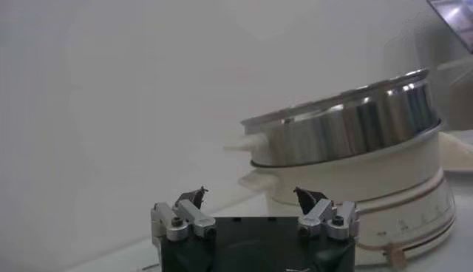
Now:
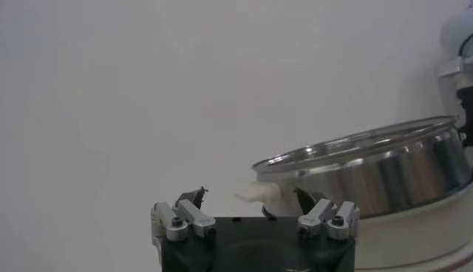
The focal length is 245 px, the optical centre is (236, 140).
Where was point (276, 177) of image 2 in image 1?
[263, 127]
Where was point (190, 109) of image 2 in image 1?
[176, 70]
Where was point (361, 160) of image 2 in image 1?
[342, 106]
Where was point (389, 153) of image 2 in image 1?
[367, 99]
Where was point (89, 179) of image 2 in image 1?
[76, 141]
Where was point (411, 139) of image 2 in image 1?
[387, 86]
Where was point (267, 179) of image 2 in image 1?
[255, 131]
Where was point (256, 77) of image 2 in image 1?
[242, 39]
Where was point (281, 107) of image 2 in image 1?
[268, 70]
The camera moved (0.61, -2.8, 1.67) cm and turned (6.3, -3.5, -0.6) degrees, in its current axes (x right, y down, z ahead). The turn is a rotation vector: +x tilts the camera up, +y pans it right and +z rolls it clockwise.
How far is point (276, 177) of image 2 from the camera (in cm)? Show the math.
Match in image 1: (263, 127)
Lens distortion: small
With the camera's turn undone = (263, 127) rotated by (-6.3, 3.5, 0.6) degrees = (278, 154)
Shift in y = 154 - 177 = -23 px
Pixels from centre = 154 - 140 = 14 px
Depth = (focal length · move down - pixels from centre · move ahead) / shift = (245 · (-2.8) - 14 · 1.67) / (-23) = (-686 - 23.38) / (-23) = -709.38 / (-23) = 30.8 cm
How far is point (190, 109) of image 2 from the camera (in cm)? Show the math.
Match in image 1: (176, 70)
Lens distortion: small
With the camera's turn undone = (176, 70) rotated by (-6.3, 3.5, 0.6) degrees = (193, 99)
Shift in y = 99 - 109 = -10 px
Pixels from centre = 99 - 140 = -41 px
Depth = (focal length · move down - pixels from centre · move ahead) / shift = (245 · (-2.8) - (-41) · 1.67) / (-10) = (-686 - (-68.47)) / (-10) = -617.53 / (-10) = 61.8 cm
